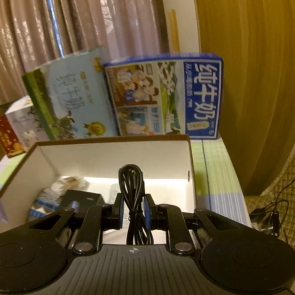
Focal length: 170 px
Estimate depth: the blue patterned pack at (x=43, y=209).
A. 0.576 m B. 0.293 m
B.

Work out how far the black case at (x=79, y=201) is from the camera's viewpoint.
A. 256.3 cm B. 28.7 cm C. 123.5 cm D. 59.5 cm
B.

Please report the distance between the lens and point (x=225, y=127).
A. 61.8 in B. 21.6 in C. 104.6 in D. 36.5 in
B.

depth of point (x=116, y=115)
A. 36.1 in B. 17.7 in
B.

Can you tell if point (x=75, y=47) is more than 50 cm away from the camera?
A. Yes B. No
A.

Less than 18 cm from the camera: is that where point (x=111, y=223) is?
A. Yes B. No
A.

